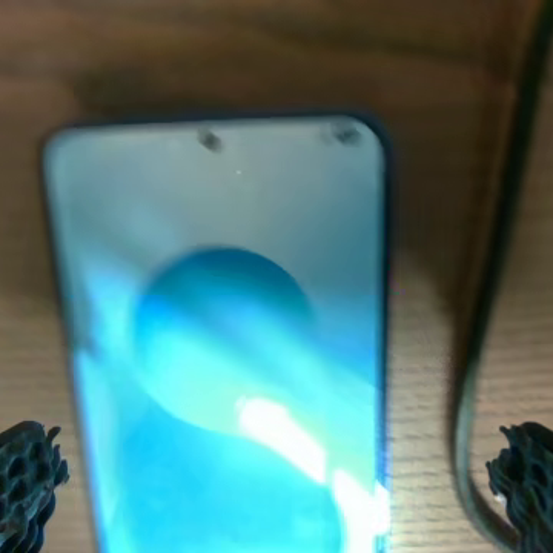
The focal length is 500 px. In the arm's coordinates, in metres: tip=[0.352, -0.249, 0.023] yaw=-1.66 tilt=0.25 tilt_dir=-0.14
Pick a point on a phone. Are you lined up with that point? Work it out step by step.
Phone: at (217, 214)
Where the gripper would land: (269, 399)
Gap right in the picture ≈ -0.012 m
Gap up in the picture ≈ 0.043 m
Picture right, in the arm's axes = (cos(yaw), sin(yaw)) = (cos(-1.66), sin(-1.66)) = (-0.089, -0.996)
Picture up, in the arm's axes = (-sin(yaw), cos(yaw)) = (0.996, -0.089)
Move = gap right * picture right + gap up * picture up = -0.012 * (-0.089, -0.996) + 0.043 * (0.996, -0.089) = (0.044, 0.008) m
New position = tip + move = (0.352, -0.249) + (0.044, 0.008) = (0.396, -0.241) m
Distance to move = sqrt(0.044^2 + 0.008^2) = 0.045 m
Lined up (within 0.02 m)? 0.045 >= 0.02, so no
